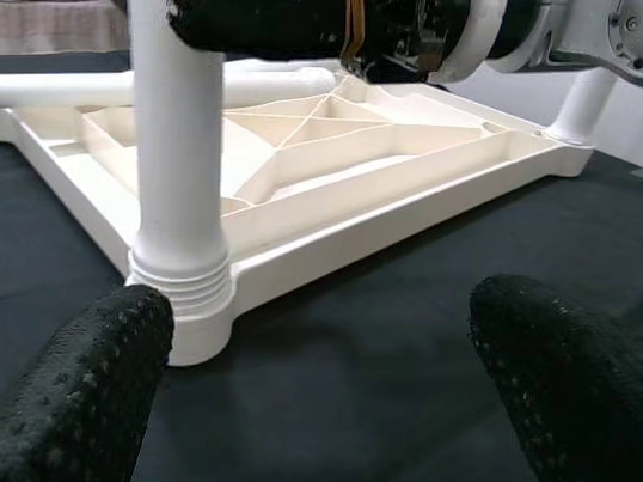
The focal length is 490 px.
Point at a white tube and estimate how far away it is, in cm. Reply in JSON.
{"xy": [583, 108], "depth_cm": 47.7}
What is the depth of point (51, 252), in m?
0.300
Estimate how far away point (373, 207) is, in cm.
37.6
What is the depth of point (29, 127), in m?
0.388
